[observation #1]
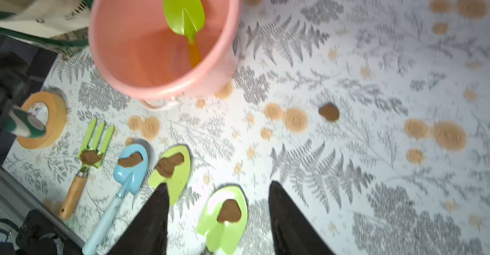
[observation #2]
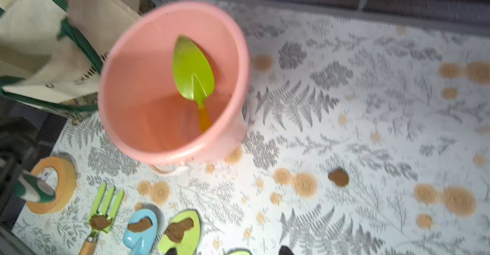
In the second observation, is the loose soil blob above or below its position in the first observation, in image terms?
below
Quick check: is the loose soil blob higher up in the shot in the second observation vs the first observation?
no
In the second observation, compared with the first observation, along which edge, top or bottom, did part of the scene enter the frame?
top
